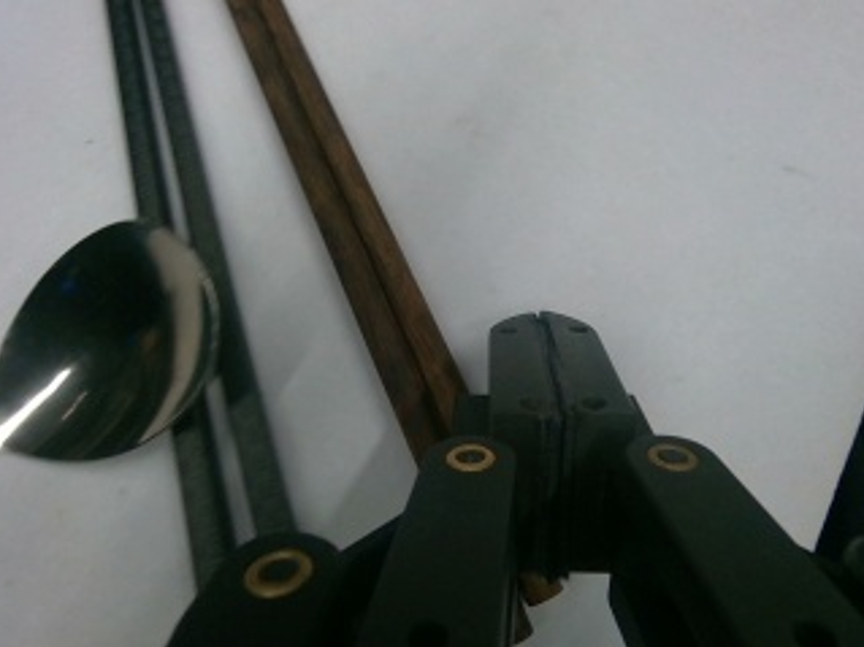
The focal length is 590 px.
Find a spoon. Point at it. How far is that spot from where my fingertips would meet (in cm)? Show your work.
Where the fingertips would meet: pixel (534, 362), depth ≈ 11.4 cm
Spoon: pixel (106, 353), depth ≈ 10.7 cm
Forward = object depth - fingertip depth = 10.7 - 11.4 = -0.7 cm
Right of the fingertips ≈ -7.9 cm
Down from the fingertips ≈ -0.2 cm
Distance = √(forward² + right² + down²) = √((-0.7)² + (-7.9)² + (-0.2)²) = 7.9 cm
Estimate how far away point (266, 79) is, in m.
0.13
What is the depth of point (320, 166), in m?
0.13
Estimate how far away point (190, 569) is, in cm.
10.7
